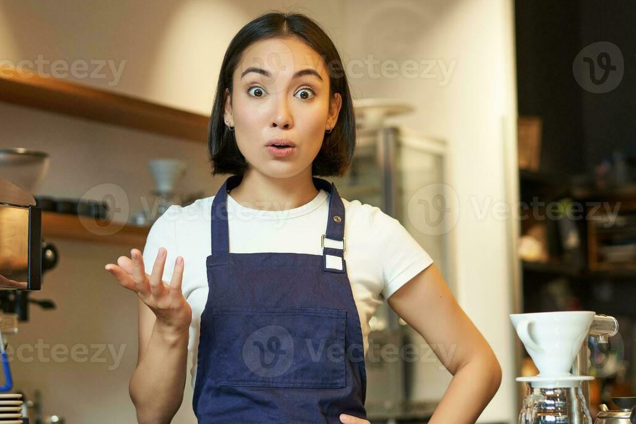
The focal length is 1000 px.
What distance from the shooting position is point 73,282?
320cm

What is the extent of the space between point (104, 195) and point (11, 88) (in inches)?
22.5

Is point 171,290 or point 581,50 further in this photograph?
point 581,50

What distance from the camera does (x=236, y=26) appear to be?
153 inches

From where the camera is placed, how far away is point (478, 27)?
166 inches

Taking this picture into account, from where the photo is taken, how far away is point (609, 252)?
19.2 ft

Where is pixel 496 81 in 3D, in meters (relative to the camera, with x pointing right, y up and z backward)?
(0.74, 0.54, -4.18)

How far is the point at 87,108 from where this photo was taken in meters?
3.09

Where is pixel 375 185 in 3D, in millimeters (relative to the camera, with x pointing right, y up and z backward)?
(234, 106, -4102)

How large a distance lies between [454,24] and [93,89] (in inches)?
73.5

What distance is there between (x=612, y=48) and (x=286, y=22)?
16.8 feet

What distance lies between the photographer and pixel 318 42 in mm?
1645

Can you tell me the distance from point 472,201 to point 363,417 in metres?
2.70

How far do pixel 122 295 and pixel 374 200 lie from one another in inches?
47.6

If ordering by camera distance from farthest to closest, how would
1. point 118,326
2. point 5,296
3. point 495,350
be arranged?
point 495,350
point 118,326
point 5,296

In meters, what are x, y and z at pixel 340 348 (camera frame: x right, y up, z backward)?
(0.03, -0.21, -1.53)

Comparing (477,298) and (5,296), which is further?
(477,298)

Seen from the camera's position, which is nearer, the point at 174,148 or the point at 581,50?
the point at 174,148

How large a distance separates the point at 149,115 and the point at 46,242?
0.55m

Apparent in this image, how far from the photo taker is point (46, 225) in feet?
9.29

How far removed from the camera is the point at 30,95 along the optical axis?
2891 millimetres

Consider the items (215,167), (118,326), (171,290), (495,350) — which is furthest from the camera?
(495,350)

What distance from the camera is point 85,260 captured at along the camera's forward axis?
10.6 ft
